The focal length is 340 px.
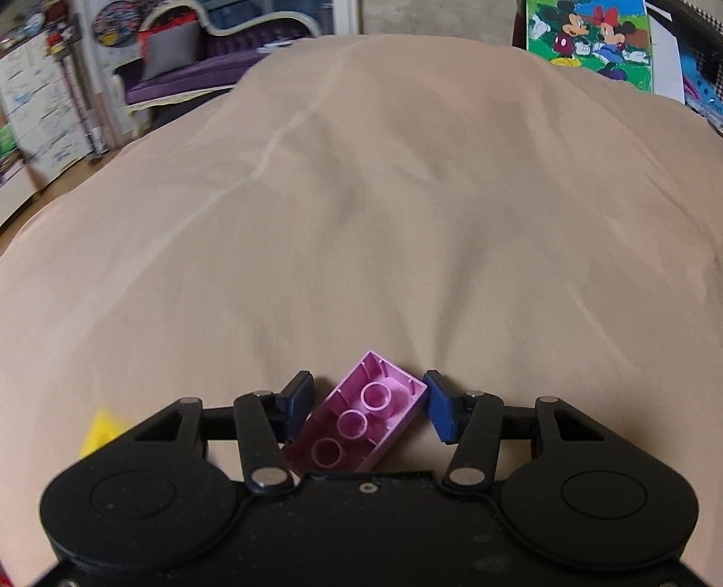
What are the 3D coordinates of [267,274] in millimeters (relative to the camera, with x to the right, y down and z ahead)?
(-69, -16, 218)

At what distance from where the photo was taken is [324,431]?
12.3 cm

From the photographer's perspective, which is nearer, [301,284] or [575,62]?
[301,284]

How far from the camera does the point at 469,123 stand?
0.990 ft

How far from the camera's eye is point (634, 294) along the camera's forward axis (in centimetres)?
20.8

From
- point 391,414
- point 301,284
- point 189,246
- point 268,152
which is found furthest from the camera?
point 268,152

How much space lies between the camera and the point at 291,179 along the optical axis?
11.26 inches

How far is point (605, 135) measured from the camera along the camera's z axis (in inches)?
10.64

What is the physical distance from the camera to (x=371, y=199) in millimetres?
260

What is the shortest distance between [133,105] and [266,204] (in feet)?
7.049

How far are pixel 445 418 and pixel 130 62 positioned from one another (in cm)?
254.1

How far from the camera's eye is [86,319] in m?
0.214

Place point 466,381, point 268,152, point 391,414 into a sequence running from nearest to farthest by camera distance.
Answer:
point 391,414 → point 466,381 → point 268,152

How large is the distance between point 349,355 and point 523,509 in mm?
135

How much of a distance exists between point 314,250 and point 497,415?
0.174 meters

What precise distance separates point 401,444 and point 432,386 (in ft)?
0.104

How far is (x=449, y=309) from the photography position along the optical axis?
18.7cm

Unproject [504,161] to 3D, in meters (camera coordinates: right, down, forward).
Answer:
(0.129, -0.132, 0.291)

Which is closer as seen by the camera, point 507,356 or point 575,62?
point 507,356

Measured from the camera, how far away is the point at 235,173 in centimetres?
32.1

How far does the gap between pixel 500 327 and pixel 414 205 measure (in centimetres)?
11.8

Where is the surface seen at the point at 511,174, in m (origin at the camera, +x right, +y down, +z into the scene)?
(0.132, -0.116, 0.284)

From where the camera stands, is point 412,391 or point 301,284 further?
point 301,284
